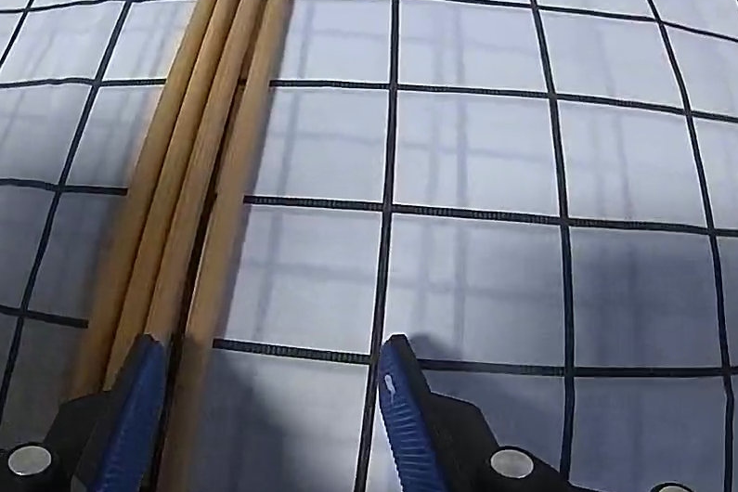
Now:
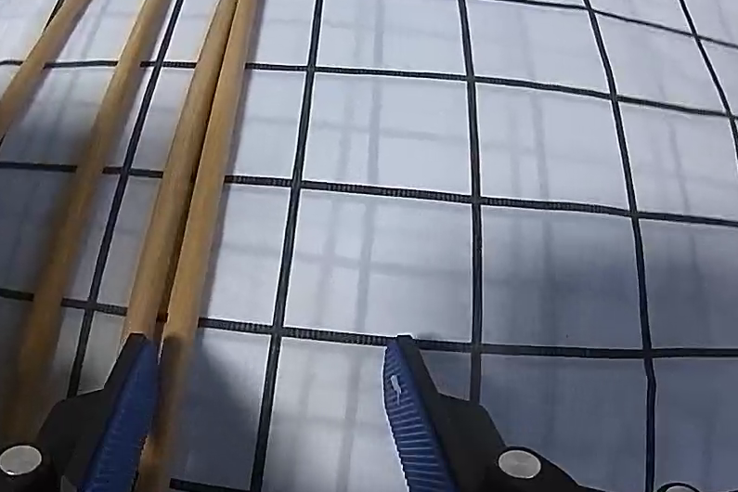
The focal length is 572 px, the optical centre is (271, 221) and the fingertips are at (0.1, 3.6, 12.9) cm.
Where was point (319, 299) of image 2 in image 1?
[406, 323]
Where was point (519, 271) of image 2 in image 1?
[604, 292]
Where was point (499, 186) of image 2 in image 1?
[586, 206]
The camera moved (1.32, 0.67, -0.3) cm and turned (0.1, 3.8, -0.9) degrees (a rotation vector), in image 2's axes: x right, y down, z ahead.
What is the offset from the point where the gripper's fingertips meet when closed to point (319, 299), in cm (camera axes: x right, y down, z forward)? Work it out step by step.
Same point in image 1: (406, 323)
Lens distortion: too large to triangulate
Depth ≈ 13.4 cm
Right of the camera = (x − centre x) × depth / focal length = (319 − 271) × 13.4 / 572 = 1.1 cm
Down from the camera = (y − centre y) × depth / focal length = (299 − 221) × 13.4 / 572 = 1.8 cm
Offset = (right, down, depth) − fingertips = (1.1, 1.8, 13.4) − (0.1, 3.6, 12.9) = (1.0, -1.8, 0.5) cm
If I closed now, would that point be between the fingertips? maybe
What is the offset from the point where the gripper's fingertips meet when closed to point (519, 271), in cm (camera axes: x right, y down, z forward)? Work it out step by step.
Same point in image 1: (604, 292)
Lens distortion: too large to triangulate
Depth ≈ 13.2 cm
Right of the camera ≈ 6.2 cm
Down from the camera ≈ 1.2 cm
Offset = (right, down, depth) − fingertips = (6.2, 1.2, 13.2) − (0.1, 3.6, 12.9) = (6.1, -2.4, 0.3) cm
If I closed now, would that point be between the fingertips? no
